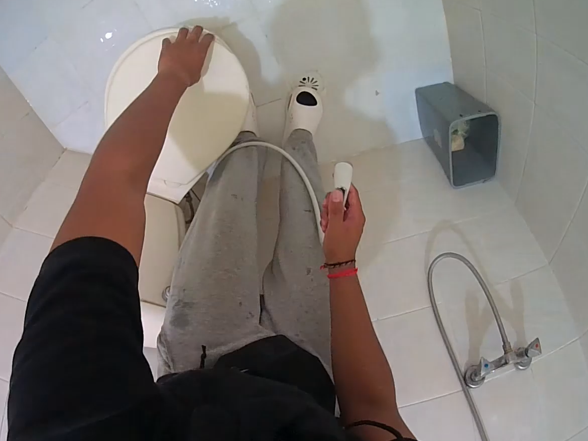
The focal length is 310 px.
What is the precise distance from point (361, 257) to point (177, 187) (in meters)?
0.595

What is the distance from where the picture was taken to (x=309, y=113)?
1096 mm

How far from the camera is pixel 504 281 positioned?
0.743m

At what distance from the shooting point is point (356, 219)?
1.677ft

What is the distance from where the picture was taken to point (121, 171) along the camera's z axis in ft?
0.977

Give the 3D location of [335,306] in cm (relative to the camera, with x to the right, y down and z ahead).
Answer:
(7.2, 14.2, 50.1)

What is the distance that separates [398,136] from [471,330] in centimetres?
79.9

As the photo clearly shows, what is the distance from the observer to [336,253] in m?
0.505

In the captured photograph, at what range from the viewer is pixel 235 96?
0.684 metres

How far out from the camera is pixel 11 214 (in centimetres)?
72.0

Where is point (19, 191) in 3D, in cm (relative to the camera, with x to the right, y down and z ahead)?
(-96.8, -13.9, 77.9)

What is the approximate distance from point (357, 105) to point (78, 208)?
109.0 centimetres

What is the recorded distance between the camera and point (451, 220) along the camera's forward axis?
96.9 centimetres

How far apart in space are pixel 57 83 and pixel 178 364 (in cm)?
122.0

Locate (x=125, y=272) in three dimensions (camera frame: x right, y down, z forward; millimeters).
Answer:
(-144, 43, 235)

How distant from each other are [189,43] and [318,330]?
0.619 meters

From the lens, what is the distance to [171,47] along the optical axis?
19.58 inches

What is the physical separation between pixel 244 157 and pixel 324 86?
1.408 ft
